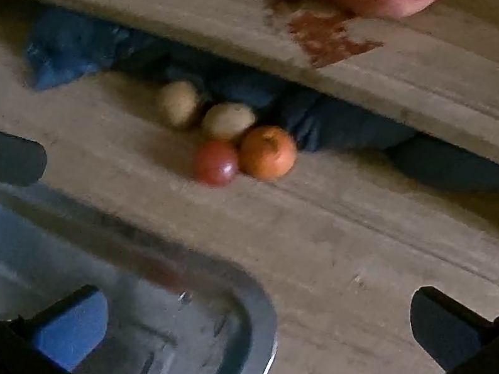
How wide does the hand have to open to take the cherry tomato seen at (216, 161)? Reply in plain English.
It's about 1.0 inches across.
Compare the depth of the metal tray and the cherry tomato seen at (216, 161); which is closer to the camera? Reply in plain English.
It's the metal tray.
